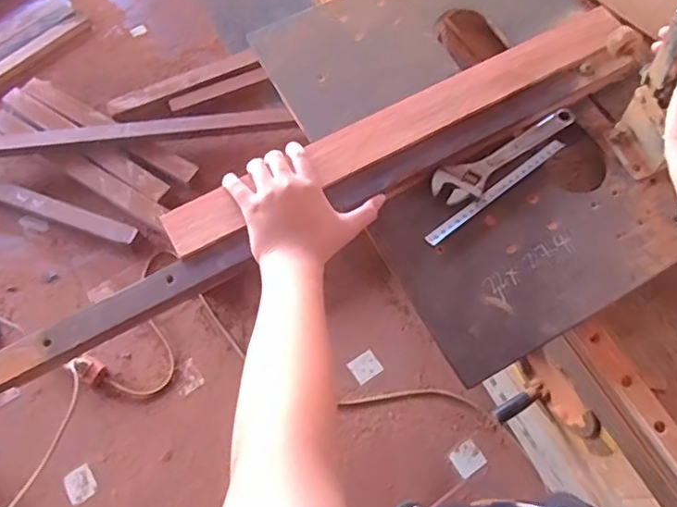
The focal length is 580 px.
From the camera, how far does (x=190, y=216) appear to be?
1.969 feet

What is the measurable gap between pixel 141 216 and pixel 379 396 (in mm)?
779

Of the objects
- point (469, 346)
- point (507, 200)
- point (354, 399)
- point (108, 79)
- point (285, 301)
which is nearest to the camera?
point (285, 301)

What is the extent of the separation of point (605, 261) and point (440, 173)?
194mm

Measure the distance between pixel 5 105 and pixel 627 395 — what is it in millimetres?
1795

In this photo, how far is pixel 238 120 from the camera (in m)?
1.636

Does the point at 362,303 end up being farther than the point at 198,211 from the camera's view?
Yes

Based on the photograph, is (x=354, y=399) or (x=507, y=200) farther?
(x=354, y=399)

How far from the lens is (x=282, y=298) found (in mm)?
482

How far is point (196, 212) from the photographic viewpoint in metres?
0.601

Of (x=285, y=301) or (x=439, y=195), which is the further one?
(x=439, y=195)

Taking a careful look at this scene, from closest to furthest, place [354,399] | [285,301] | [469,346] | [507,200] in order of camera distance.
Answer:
1. [285,301]
2. [469,346]
3. [507,200]
4. [354,399]

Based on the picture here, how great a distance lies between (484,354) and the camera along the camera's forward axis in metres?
0.561

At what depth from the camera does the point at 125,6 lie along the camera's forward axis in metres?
1.950

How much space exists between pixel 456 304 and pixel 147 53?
1656 mm

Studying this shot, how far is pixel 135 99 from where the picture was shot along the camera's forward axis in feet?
5.574

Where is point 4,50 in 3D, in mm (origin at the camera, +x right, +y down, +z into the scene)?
(-1053, -644, 1873)

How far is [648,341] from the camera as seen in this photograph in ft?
2.010

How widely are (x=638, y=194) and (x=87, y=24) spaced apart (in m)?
1.855

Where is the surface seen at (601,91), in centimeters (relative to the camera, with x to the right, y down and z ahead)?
(31.8, -19.6, 68.1)

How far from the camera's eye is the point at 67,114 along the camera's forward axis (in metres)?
1.711

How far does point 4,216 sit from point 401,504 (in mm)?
1298

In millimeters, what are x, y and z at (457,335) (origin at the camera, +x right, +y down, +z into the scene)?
(117, 80, 569)
